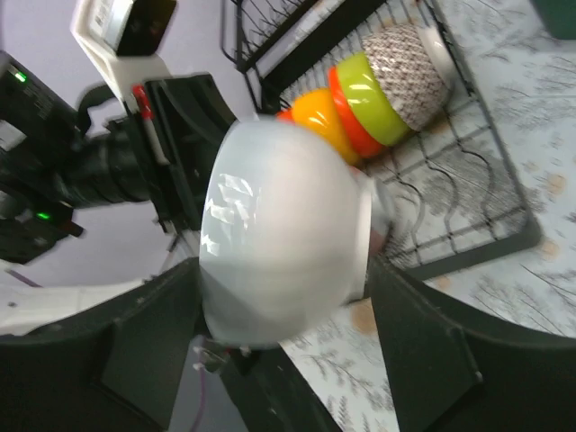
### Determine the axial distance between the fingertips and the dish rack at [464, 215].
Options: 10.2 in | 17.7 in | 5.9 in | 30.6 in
5.9 in

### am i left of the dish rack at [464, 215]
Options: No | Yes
Yes

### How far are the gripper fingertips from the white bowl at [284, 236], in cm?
2.1 cm

